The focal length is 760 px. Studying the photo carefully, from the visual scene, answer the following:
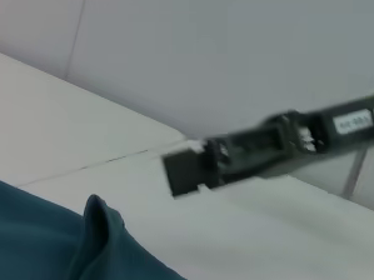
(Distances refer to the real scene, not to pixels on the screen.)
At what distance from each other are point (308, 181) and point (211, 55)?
0.586ft

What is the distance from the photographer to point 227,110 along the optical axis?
2.825 ft

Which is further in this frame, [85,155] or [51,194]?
[85,155]

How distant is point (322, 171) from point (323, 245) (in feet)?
0.565

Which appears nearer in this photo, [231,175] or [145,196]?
[231,175]

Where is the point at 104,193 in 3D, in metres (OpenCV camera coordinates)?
(-0.069, 0.044, 0.639)

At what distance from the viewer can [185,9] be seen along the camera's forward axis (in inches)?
34.01

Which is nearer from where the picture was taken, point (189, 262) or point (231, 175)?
point (231, 175)

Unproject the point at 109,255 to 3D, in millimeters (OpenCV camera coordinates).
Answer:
(-49, 74, 491)

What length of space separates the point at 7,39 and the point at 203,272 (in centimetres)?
54.2

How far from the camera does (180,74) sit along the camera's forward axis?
0.879 m

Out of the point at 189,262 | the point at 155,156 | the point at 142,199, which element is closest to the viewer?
the point at 189,262

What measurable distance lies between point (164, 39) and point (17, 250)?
44.4cm

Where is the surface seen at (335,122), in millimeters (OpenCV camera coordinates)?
(90, -11, 457)

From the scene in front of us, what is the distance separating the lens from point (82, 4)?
0.922 m

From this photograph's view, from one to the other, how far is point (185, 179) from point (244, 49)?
39.2 centimetres

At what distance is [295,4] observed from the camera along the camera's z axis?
2.647ft

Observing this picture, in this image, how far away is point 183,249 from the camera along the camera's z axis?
1.890 feet

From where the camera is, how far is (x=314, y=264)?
0.614 meters

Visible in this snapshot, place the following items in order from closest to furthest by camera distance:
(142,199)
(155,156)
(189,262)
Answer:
(189,262)
(142,199)
(155,156)

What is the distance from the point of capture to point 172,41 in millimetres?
878

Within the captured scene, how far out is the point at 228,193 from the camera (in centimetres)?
72.3

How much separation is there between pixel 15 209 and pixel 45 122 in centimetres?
25.2
